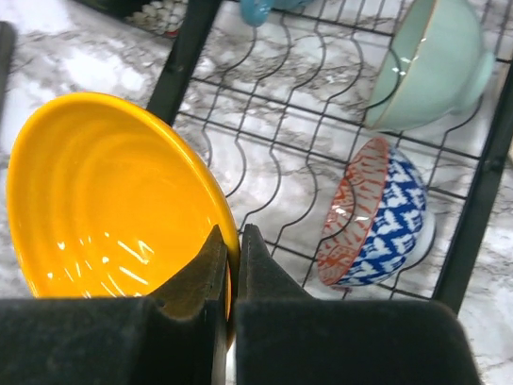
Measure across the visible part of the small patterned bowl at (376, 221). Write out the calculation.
Real size ≈ 9.2 cm
Opposite edges: (361, 285), (404, 155)
Size in pixels = √((404 - 361)² + (285 - 155)²) = 137 px
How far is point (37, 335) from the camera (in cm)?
3.2
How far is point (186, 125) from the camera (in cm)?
39.2
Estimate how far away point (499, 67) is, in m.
0.338
